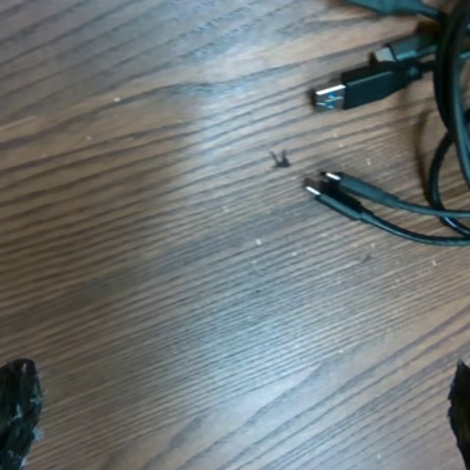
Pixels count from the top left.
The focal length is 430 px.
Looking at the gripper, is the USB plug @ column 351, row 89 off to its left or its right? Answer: right
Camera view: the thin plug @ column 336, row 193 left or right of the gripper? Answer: right
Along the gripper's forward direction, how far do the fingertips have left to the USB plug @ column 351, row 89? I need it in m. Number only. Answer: 0.115
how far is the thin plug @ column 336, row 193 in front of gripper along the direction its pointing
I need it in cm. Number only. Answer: 11.2
